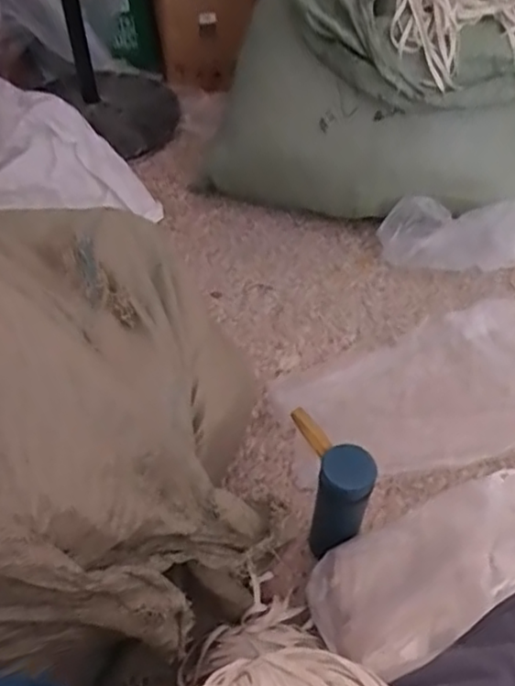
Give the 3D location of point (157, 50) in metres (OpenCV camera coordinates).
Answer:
(-0.227, -0.660, 1.530)

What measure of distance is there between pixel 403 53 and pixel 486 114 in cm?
16.2

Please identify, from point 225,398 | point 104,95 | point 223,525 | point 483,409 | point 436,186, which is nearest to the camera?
point 223,525

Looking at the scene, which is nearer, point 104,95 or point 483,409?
point 483,409

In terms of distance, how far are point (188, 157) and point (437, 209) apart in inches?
21.57

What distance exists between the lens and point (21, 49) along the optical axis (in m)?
1.315

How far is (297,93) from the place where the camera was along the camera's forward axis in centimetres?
115.8

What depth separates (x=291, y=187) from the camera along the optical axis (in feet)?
4.094

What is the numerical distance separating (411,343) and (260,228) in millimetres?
383

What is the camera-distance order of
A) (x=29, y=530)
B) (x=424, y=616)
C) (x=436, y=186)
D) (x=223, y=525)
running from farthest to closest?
(x=436, y=186), (x=223, y=525), (x=424, y=616), (x=29, y=530)

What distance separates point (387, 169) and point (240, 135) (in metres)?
0.284

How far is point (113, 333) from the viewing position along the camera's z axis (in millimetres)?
694

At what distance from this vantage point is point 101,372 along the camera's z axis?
0.595m

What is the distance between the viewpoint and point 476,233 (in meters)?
1.121

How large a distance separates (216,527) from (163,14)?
1.066 metres

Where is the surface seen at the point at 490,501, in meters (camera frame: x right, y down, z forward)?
(0.262, 0.179, 0.725)

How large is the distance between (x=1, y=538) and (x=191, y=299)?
371mm

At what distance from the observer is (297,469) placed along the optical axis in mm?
960

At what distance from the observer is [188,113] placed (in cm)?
140.9

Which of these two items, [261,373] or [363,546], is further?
[261,373]

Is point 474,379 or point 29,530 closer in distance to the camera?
point 29,530

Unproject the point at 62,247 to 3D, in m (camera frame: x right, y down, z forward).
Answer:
(-0.222, -0.108, 0.754)

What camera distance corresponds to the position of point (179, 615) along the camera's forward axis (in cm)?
61.7
